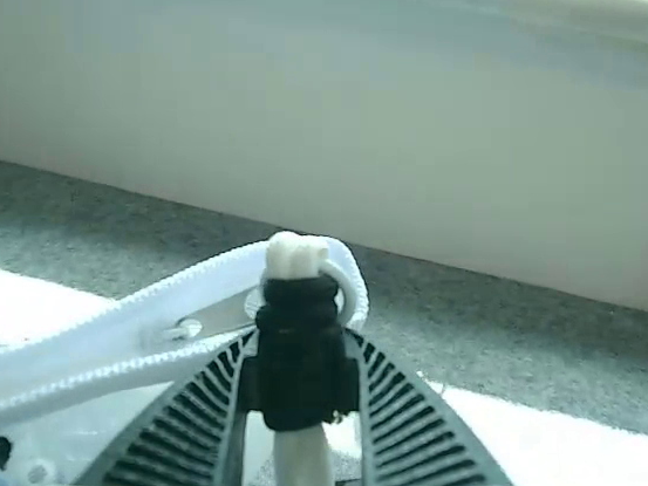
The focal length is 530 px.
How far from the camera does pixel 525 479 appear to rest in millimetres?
328

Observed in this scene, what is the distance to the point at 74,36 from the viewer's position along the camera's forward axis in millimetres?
512

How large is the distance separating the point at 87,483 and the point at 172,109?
49.5 centimetres

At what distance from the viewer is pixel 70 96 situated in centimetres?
54.6

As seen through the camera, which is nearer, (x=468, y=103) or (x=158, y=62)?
(x=468, y=103)

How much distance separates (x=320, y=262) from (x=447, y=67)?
0.372 m

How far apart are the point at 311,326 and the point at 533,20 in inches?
15.07

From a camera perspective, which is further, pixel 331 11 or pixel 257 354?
pixel 331 11

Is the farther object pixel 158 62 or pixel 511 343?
pixel 158 62

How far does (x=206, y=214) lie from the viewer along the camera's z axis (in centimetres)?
55.9

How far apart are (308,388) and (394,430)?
0.028m

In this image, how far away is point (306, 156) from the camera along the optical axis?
517 mm

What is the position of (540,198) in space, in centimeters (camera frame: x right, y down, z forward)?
(20.0, -4.1, 48.3)

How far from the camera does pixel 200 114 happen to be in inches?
20.54

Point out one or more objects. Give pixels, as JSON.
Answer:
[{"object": "zipper band", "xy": [123, 335]}]

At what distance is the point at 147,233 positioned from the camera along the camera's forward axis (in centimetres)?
51.6

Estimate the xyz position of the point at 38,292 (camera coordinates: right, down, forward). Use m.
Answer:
(-0.226, 0.039, 0.424)

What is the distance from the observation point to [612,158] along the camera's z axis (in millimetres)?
451
